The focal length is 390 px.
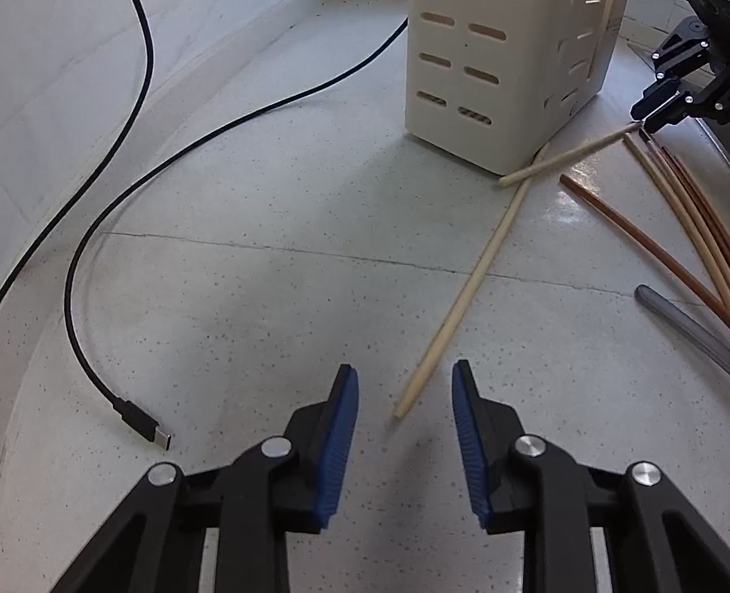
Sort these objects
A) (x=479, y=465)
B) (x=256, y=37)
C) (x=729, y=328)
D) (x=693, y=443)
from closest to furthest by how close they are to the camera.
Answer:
(x=479, y=465) < (x=693, y=443) < (x=729, y=328) < (x=256, y=37)

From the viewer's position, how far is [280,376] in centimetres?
14.8

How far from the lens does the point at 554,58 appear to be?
14.8cm

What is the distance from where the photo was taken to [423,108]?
200 millimetres

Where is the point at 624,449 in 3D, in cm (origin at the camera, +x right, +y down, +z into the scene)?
(10.1, 6.2, 11.8)

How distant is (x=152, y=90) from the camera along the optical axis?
0.228 metres

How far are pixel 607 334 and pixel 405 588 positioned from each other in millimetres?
134

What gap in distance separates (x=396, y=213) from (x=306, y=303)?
6.7 centimetres

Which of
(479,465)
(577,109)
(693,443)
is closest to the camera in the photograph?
(479,465)

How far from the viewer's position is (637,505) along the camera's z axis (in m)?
0.050

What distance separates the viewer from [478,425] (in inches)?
3.30

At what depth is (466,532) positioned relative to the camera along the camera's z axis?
110mm

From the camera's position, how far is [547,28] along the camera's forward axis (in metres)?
0.125

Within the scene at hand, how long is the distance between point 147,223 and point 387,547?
21.0cm

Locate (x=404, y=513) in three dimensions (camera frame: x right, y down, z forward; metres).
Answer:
(0.012, 0.075, 0.116)

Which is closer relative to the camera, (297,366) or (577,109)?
(297,366)

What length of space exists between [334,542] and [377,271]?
4.52 inches

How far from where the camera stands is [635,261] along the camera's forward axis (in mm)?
167

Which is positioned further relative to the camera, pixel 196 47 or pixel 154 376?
pixel 196 47

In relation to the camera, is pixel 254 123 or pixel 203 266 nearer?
pixel 203 266

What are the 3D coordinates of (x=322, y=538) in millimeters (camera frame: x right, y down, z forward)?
(-17, 83, 113)

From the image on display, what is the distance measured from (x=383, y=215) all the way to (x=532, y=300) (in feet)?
0.279

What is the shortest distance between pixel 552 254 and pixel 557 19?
0.386 ft
